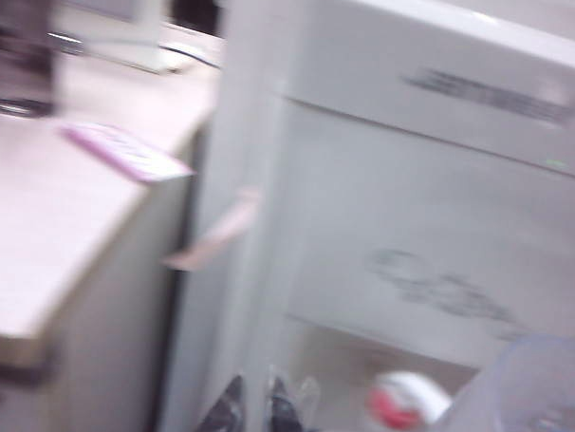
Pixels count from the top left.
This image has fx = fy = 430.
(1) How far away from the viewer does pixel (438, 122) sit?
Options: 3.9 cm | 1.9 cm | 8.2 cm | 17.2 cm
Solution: 17.2 cm
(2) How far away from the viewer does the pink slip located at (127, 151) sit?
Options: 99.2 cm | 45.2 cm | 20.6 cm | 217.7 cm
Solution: 45.2 cm
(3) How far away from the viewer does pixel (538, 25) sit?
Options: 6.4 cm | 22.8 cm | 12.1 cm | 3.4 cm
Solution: 22.8 cm
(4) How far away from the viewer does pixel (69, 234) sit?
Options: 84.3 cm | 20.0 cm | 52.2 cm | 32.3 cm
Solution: 32.3 cm
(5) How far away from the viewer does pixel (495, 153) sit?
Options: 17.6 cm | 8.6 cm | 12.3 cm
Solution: 17.6 cm
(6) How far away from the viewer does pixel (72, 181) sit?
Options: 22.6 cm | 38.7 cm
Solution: 38.7 cm
